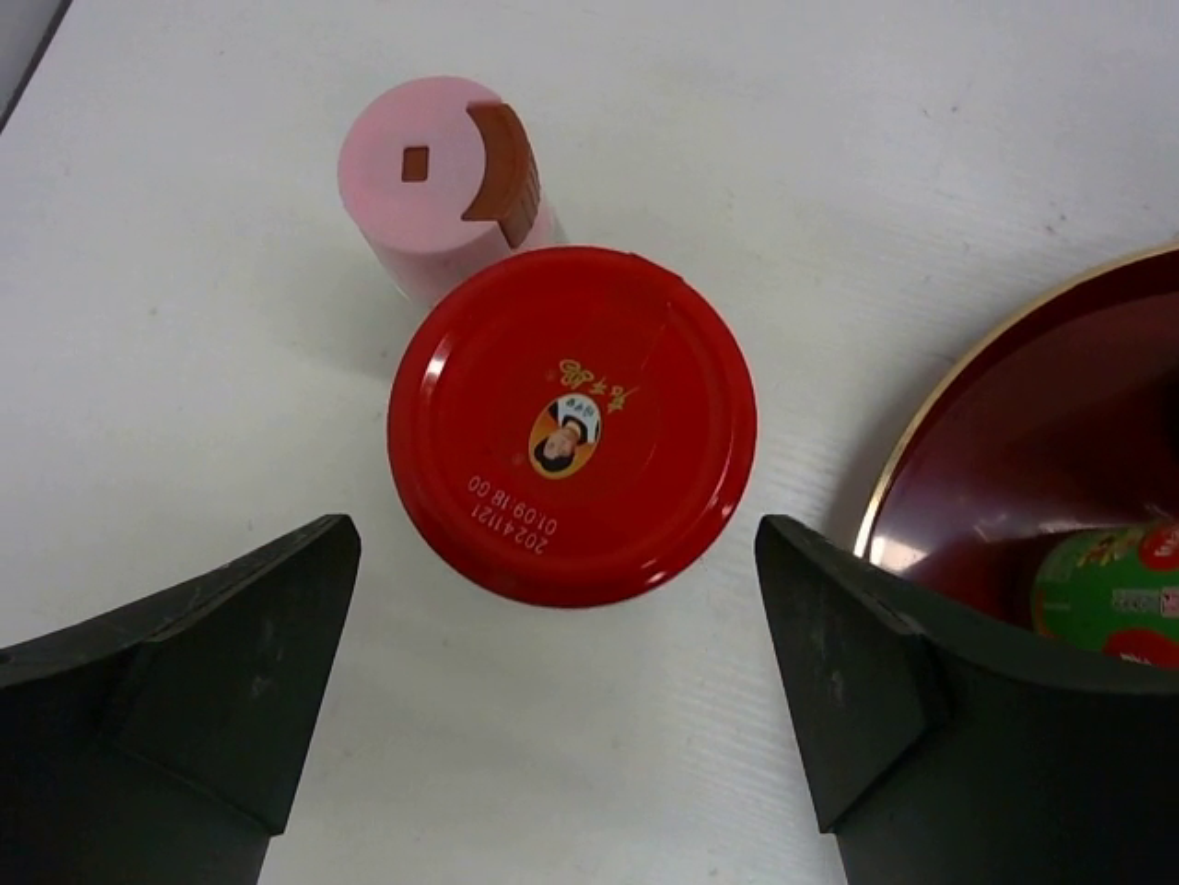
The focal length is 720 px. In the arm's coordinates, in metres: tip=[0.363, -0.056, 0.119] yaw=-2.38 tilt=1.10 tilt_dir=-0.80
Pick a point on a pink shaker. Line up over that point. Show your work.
Pink shaker: pixel (439, 185)
Going straight down, the gripper lands at: (552, 532)
Error right in the picture ≈ -0.026 m
Error up in the picture ≈ 0.081 m
Picture right, in the arm's axes = (cos(yaw), sin(yaw)) = (cos(-2.38), sin(-2.38)) = (-0.724, -0.690)
Picture up, in the arm's axes = (-sin(yaw), cos(yaw)) = (0.690, -0.724)
Move = error right × picture right + error up × picture up = -0.026 × (-0.724, -0.690) + 0.081 × (0.690, -0.724) = (0.075, -0.041) m
New position = tip + move = (0.363, -0.056) + (0.075, -0.041) = (0.438, -0.097) m
Length of the move = √(0.075² + (-0.041)²) = 0.085 m
Lined up before the move (within 0.02 m)? 0.085 ≥ 0.02, so no
